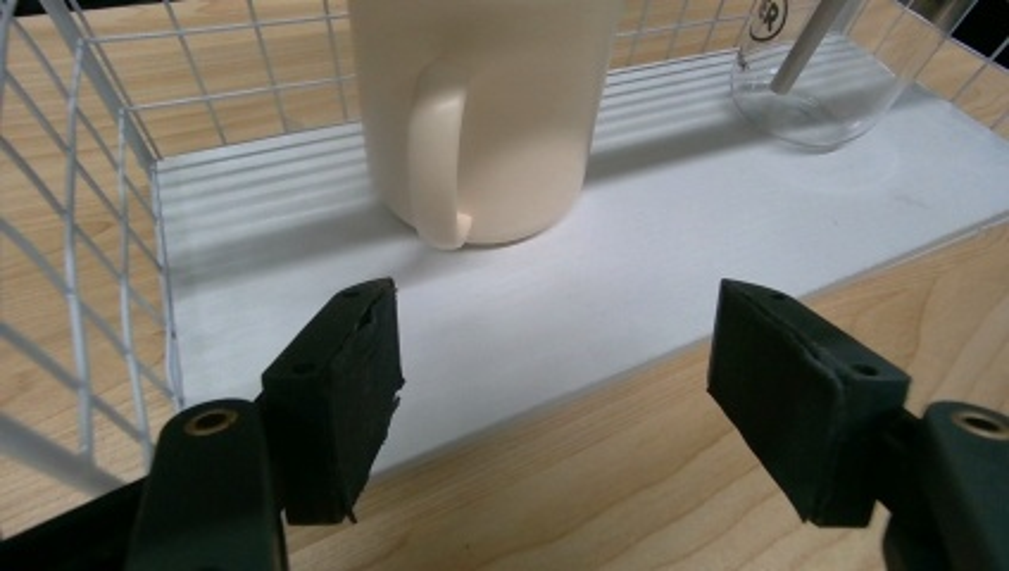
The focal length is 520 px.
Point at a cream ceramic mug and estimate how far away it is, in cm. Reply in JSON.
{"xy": [481, 113], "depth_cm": 14.4}
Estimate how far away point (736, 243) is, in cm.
20.7
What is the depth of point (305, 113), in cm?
25.1
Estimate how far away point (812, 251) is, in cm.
20.8
